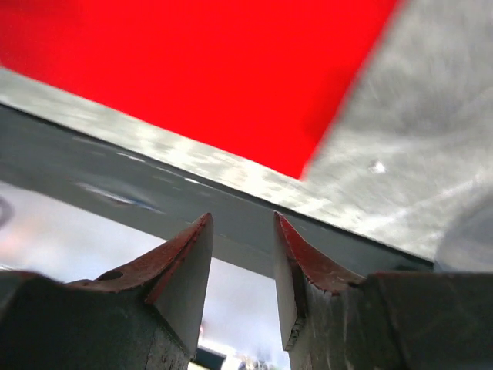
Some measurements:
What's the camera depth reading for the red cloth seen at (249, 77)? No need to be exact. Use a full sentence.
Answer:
Relative to the camera, the red cloth sits at a depth of 18 centimetres.
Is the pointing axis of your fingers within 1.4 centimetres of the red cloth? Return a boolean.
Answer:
false
